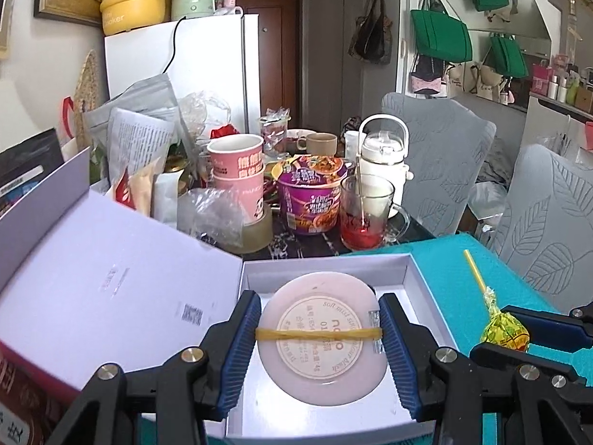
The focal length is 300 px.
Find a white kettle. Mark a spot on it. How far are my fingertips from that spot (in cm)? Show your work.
Where the fingertips would meet: at (314, 298), depth: about 13.1 cm
White kettle: at (385, 148), depth: about 48.8 cm
Forward = object depth - fingertip depth = 48.8 - 13.1 = 35.7 cm
Right of the fingertips: about 12.0 cm
Down from the fingertips: about -16.0 cm
Total distance = sqrt(forward^2 + right^2 + down^2) = sqrt(35.7^2 + 12.0^2 + (-16.0)^2) = 40.9 cm
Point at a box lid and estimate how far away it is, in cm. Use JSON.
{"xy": [80, 283], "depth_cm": 19.5}
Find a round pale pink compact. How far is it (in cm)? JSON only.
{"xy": [321, 372], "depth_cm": 9.8}
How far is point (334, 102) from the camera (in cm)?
306.6
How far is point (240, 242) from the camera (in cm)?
40.8
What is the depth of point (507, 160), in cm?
164.8
